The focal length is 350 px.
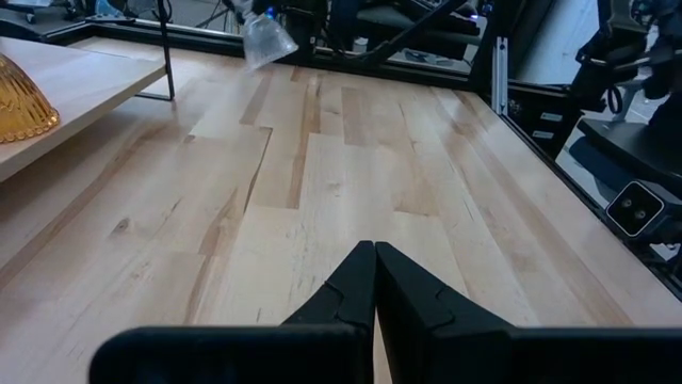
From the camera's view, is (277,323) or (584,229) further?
(584,229)

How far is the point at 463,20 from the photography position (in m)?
0.695

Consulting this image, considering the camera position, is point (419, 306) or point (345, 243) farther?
point (345, 243)

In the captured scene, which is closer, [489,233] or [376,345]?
[376,345]

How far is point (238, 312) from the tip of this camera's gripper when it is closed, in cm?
11.3

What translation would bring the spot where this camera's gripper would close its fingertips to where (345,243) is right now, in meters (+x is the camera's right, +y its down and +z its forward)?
(-0.009, 0.015, 0.136)

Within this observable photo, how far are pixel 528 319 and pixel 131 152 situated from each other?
1.073 ft

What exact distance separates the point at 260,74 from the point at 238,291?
39.8 cm

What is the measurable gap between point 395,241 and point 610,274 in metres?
0.174

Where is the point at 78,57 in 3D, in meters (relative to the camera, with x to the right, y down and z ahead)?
(-0.254, -0.132, 0.325)

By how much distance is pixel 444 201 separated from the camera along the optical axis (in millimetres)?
314

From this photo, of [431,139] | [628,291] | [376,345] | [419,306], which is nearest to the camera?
[419,306]

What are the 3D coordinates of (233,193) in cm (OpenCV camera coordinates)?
(-8.6, -0.2, 26.9)

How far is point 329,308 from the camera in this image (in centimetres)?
6.4

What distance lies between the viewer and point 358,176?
0.322m

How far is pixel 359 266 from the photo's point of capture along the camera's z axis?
0.281ft

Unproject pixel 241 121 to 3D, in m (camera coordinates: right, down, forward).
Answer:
(-0.111, -0.081, 0.372)

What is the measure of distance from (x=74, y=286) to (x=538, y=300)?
0.925 ft

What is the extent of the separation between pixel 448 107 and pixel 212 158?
1.240 feet

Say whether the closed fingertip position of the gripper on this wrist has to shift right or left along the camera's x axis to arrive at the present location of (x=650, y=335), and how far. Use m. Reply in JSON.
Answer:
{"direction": "right", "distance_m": 0.021}

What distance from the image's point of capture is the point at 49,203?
8.87 inches

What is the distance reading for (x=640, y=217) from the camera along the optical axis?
33.9 centimetres

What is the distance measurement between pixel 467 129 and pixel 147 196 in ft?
1.293

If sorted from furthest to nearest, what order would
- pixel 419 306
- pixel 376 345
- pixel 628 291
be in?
1. pixel 628 291
2. pixel 376 345
3. pixel 419 306

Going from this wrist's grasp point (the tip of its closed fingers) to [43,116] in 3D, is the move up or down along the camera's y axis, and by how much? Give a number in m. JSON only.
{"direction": "up", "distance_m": 0.070}

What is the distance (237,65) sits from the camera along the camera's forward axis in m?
0.523

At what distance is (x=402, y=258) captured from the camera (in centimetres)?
9.1
